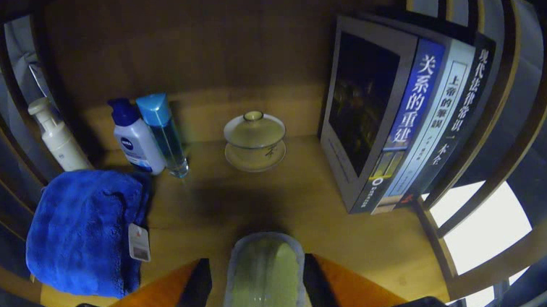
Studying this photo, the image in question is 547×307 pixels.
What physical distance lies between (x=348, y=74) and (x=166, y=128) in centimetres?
24.0

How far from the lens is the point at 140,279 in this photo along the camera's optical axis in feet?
0.670

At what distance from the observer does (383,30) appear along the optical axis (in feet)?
0.573

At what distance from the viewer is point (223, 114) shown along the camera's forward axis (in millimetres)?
378

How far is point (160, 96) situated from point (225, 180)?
0.167 m

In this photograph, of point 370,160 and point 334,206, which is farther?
point 334,206

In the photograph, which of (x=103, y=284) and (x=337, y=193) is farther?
(x=337, y=193)

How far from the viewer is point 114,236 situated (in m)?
0.189

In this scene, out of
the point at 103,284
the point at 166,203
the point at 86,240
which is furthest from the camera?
the point at 166,203

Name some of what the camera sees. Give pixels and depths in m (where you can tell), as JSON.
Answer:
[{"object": "clear blue-capped bottle", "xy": [163, 132]}, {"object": "blue cap", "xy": [121, 111], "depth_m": 0.261}, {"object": "wooden countertop", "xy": [293, 203], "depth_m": 0.310}, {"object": "saucer", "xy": [254, 165], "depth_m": 0.342}, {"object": "clear oblong box", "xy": [265, 287]}, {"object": "folded blue towel", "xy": [85, 229], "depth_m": 0.180}]

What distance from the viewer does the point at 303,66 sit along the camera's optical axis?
331 millimetres

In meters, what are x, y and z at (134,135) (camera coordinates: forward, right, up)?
(0.279, -0.185, 0.031)

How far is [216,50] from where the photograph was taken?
297 mm

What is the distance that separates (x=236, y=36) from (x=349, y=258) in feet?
1.168

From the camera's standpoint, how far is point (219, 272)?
0.740 ft

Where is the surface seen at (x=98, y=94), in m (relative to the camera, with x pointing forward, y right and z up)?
(0.305, -0.286, 0.121)

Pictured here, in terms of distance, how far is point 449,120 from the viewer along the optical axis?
18.4 centimetres

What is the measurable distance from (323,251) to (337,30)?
1.061 ft
